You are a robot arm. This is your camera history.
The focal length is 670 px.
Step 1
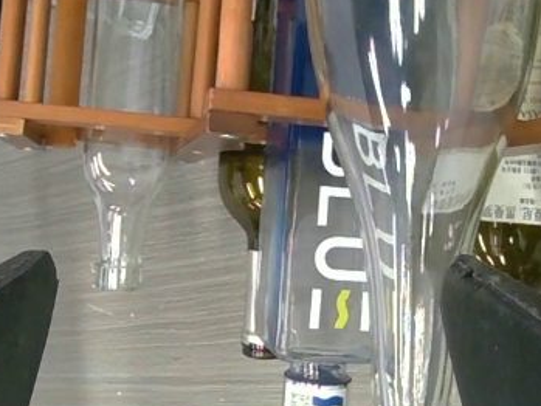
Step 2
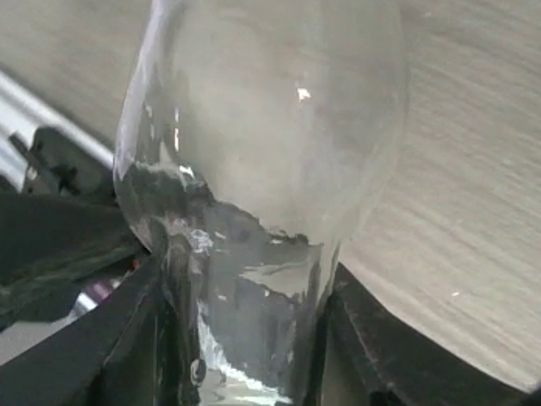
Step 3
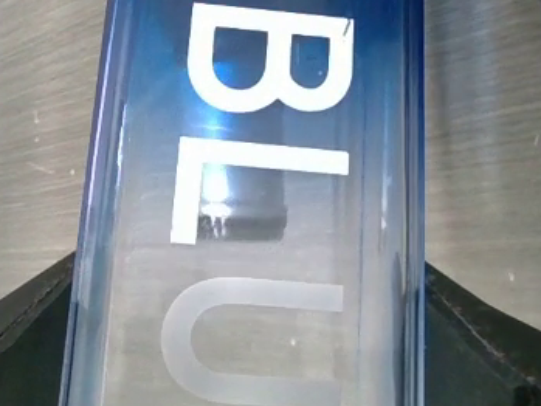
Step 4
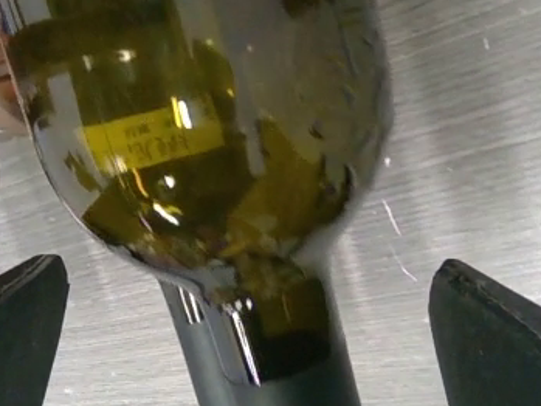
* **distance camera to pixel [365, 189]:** 13cm
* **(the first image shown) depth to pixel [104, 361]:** 63cm
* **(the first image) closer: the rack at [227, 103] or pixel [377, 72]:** Pixel [377, 72]
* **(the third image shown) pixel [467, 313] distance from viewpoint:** 11cm
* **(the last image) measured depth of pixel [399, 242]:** 30cm
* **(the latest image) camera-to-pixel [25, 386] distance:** 12cm
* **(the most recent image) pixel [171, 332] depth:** 37cm
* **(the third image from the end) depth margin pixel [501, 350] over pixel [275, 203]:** 23cm
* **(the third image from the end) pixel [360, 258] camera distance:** 38cm
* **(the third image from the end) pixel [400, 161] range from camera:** 35cm
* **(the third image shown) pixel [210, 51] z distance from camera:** 11cm
